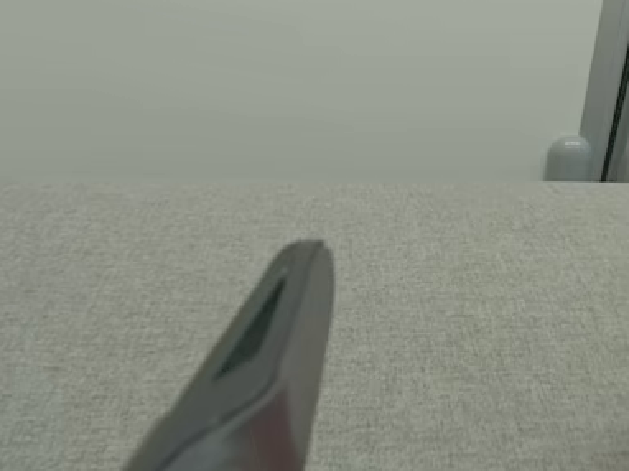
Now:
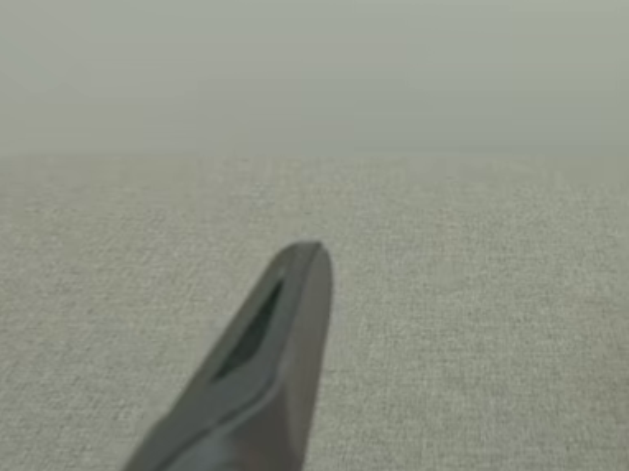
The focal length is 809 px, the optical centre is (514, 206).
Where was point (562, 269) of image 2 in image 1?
[396, 379]
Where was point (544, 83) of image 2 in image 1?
[410, 78]
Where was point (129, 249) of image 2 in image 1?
out of view
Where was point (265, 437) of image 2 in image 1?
on the gripper
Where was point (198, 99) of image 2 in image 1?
out of view
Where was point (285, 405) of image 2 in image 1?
on the gripper
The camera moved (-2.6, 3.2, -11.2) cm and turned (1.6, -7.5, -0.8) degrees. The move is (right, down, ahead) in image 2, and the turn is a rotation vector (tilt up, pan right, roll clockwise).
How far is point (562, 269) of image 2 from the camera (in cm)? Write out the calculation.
In image 1: (396, 379)
Lens distortion: small
Without the rotation = (396, 379) rotated by (-1.6, 7.5, 0.8) degrees = (500, 400)
Disparity in y = 400 − 269 = 131 px
Pixels from centre = 400 − 206 = 194 px
Depth = (focal length × move down − pixels from centre × move ahead) / disparity = (809 × 3.2 − 194 × (-11.2)) / 131 = (2588.8 − (-2172.8)) / 131 = 4761.6 / 131 = 36.3 cm
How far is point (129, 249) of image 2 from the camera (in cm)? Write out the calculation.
In image 1: out of view, so can't triangulate
Depth ≈ 37.2 cm
